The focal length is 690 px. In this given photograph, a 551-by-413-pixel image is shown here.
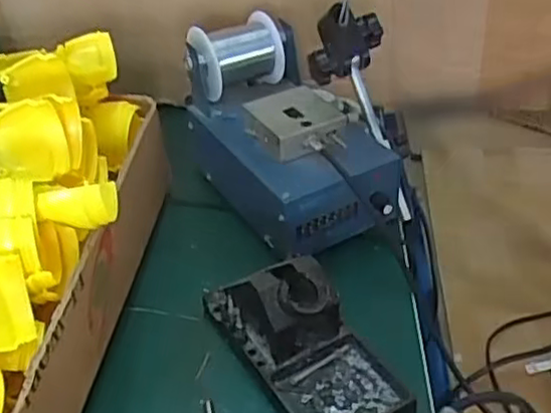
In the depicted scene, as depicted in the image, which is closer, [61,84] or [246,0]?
[61,84]

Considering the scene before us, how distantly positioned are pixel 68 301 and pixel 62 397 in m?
0.056

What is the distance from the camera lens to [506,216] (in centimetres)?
85.2

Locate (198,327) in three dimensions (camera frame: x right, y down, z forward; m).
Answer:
(-0.057, 0.090, 0.512)

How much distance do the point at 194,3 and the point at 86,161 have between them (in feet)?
1.177

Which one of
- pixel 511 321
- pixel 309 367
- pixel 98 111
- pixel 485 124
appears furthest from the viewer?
pixel 485 124

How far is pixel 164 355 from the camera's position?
49.8 cm

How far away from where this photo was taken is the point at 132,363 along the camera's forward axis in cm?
49.5

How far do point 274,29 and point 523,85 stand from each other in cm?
34.3

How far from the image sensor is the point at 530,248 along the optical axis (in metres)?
0.822

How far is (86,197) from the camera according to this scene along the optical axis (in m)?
0.412

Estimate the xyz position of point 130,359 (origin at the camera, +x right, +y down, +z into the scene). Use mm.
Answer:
(-104, 109, 497)

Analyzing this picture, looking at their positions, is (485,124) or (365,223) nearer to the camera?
(365,223)

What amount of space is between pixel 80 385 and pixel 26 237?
4.14 inches

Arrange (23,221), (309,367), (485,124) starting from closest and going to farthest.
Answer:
(23,221) → (309,367) → (485,124)

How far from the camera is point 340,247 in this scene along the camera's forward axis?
56.7 centimetres

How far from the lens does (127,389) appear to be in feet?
1.561

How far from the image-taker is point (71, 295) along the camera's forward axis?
1.362ft

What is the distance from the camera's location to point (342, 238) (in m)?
0.565

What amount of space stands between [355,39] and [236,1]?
21.8 cm

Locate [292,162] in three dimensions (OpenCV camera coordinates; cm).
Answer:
(1.3, -3.5, 54.2)

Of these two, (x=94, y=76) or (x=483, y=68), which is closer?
(x=94, y=76)

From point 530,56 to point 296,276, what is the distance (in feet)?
1.575
